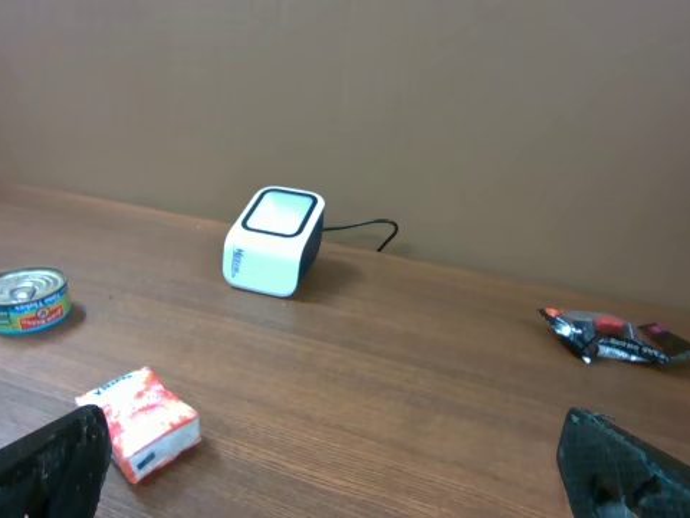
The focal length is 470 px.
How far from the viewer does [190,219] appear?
2.290ft

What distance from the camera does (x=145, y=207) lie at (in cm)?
72.7

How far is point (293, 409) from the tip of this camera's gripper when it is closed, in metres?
0.28

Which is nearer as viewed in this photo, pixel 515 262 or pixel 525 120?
pixel 525 120

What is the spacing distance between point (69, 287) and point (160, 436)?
0.945 ft

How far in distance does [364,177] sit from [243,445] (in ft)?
1.30

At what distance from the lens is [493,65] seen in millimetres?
531

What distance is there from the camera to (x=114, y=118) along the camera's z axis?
2.288 feet

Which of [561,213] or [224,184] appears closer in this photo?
[561,213]

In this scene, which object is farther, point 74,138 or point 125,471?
point 74,138

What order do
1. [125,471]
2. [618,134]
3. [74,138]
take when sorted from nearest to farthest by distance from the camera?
[125,471] < [618,134] < [74,138]

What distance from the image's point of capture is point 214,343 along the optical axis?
16.90 inches

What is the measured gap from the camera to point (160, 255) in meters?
0.58

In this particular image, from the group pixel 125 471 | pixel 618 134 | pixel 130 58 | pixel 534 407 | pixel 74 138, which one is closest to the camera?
pixel 125 471

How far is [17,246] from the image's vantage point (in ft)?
1.87

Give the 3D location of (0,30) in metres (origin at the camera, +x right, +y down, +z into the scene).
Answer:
(-0.524, -0.347, 0.690)

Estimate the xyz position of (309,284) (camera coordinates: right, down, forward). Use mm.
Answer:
(-41, 29, 547)

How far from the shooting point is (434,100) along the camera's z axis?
56.3 cm

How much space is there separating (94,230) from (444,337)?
48.7 cm

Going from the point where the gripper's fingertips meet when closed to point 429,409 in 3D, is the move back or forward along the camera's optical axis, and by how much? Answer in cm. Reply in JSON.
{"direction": "forward", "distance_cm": 28.1}

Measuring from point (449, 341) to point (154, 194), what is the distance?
51.9 cm

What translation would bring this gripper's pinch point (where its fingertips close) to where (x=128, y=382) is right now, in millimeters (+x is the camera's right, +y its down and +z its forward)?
(-152, 53, 232)

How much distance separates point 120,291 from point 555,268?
523 millimetres

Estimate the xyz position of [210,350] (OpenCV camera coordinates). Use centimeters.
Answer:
(-12.2, 8.3, 42.0)

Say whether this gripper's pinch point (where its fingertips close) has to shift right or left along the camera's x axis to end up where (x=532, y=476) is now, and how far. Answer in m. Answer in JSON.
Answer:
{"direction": "right", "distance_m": 0.132}

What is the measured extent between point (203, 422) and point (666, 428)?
1.206 ft

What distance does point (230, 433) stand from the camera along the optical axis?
0.34 metres
